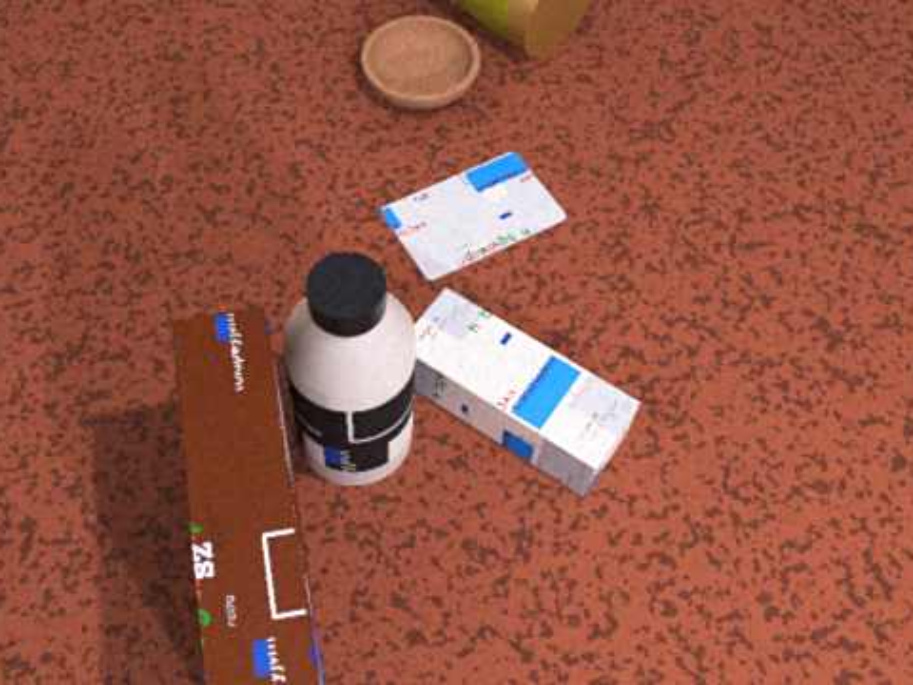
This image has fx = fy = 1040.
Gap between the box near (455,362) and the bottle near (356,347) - 0.008 meters
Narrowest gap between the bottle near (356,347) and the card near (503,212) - 0.068 meters
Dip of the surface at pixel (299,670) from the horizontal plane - 0 degrees
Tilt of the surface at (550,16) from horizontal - 90 degrees
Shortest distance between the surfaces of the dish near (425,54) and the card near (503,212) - 0.041 meters
